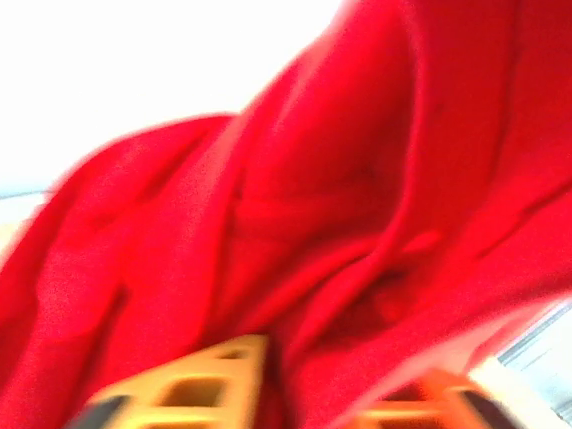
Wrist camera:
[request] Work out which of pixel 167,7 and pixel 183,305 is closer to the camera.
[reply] Pixel 183,305 is closest.
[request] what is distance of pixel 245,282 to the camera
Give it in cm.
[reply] Around 9 centimetres.
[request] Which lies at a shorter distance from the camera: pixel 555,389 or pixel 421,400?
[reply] I'd say pixel 421,400.
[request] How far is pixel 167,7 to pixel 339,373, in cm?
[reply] Best guess: 56 centimetres.
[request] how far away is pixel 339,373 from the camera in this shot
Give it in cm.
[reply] Close to 7 centimetres.
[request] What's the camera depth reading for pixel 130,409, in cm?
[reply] The depth is 6 centimetres.
